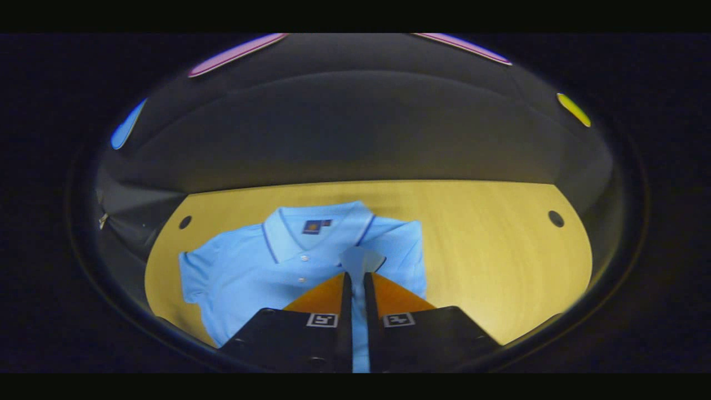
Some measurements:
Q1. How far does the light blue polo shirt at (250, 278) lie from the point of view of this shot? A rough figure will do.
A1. 20 centimetres.

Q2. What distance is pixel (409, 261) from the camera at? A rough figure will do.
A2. 21 centimetres.

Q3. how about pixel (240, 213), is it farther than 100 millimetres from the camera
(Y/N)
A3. Y.

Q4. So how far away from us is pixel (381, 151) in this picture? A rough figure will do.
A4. 25 centimetres.

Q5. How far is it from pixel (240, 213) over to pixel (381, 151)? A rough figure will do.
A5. 33 centimetres.

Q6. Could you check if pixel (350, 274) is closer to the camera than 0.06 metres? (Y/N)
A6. N.

